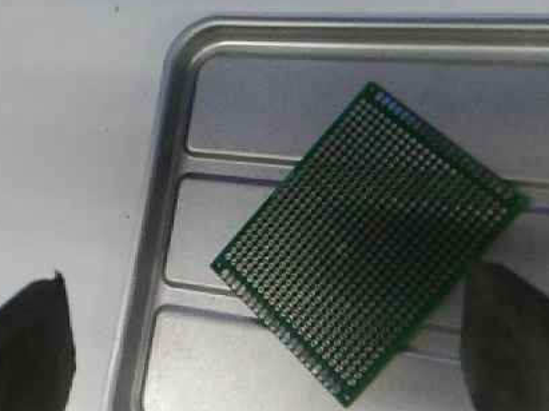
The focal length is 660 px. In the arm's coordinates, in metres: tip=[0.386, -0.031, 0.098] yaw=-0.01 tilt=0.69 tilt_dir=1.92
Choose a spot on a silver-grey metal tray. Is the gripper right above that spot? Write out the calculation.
Silver-grey metal tray: pixel (152, 278)
Going straight down, the gripper lands at: (352, 324)
Error right in the image: about -0.066 m
Error up in the image: about 0.015 m
Image right, in the arm's axes = (cos(yaw), sin(yaw)) = (cos(-0.01), sin(-0.01)) = (1.000, -0.010)
Image up, in the arm's axes = (-sin(yaw), cos(yaw)) = (0.010, 1.000)
Move = error right * image right + error up * image up = -0.066 * (1.000, -0.010) + 0.015 * (0.010, 1.000) = (-0.066, 0.016) m
Goal = tip + move = (0.386, -0.031) + (-0.066, 0.016) = (0.320, -0.015) m
Distance to move = sqrt((-0.066)^2 + 0.016^2) = 0.068 m
Lined up (within 0.02 m)? 0.068 >= 0.02, so no
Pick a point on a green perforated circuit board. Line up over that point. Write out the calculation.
Green perforated circuit board: pixel (372, 236)
Going straight down, the gripper lands at: (352, 324)
Error right in the image: about 0.008 m
Error up in the image: about 0.025 m
Image right, in the arm's axes = (cos(yaw), sin(yaw)) = (cos(-0.01), sin(-0.01)) = (1.000, -0.010)
Image up, in the arm's axes = (-sin(yaw), cos(yaw)) = (0.010, 1.000)
Move = error right * image right + error up * image up = 0.008 * (1.000, -0.010) + 0.025 * (0.010, 1.000) = (0.008, 0.025) m
Goal = tip + move = (0.386, -0.031) + (0.008, 0.025) = (0.394, -0.006) m
Distance to move = sqrt(0.008^2 + 0.025^2) = 0.026 m
Lined up before the move (within 0.02 m)? 0.026 >= 0.02, so no
